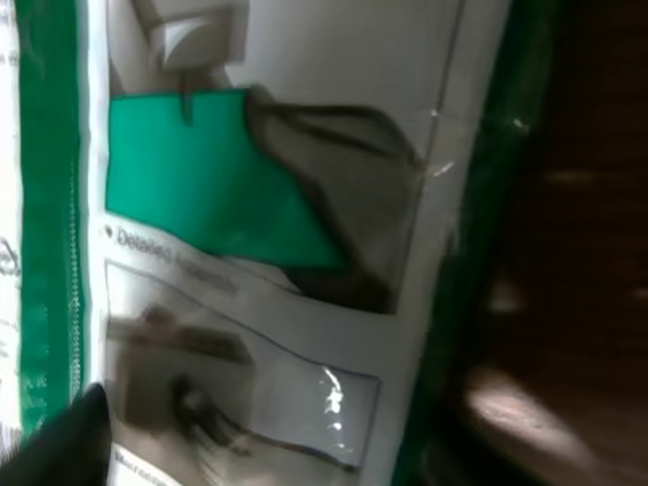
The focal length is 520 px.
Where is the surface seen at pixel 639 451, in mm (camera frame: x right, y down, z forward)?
(44, 29, 81)

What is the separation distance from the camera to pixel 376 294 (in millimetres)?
76

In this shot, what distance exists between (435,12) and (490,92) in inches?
0.47

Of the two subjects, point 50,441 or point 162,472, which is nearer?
point 50,441

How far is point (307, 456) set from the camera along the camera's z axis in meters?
0.084

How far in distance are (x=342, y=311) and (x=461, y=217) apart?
21 millimetres

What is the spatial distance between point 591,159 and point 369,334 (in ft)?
0.120

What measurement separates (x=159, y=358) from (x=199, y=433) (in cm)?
1.5

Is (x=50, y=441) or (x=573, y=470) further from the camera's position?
(x=573, y=470)

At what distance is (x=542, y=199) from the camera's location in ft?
0.246

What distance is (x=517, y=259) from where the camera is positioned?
80mm

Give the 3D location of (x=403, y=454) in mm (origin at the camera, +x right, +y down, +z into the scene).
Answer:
(12, 33, 84)

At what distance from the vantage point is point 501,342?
0.279 ft

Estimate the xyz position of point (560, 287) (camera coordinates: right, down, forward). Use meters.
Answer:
(0.032, 0.006, 0.078)

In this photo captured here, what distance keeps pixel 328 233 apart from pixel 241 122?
0.065 ft

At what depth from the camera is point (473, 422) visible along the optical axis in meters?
0.093

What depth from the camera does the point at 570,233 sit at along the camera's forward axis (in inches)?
2.95

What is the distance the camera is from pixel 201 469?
9.1 centimetres

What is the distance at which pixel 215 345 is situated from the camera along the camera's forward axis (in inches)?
3.27

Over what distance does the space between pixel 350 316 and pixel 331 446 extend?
0.023 metres
